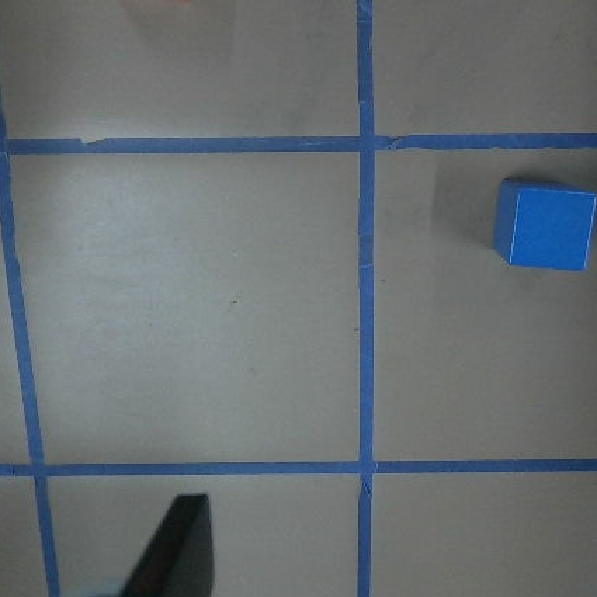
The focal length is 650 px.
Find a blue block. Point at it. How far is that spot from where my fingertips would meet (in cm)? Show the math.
Where the fingertips would meet: pixel (404, 504), depth ≈ 16.0 cm
Blue block: pixel (545, 219), depth ≈ 40.1 cm
Forward = object depth - fingertip depth = 40.1 - 16.0 = 24.1 cm
Right of the fingertips ≈ 10.4 cm
Down from the fingertips ≈ -8.8 cm
Distance = √(forward² + right² + down²) = √(24.1² + 10.4² + (-8.8)²) = 27.7 cm
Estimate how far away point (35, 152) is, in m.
0.439
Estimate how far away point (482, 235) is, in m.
0.453
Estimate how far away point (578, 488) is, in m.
0.497
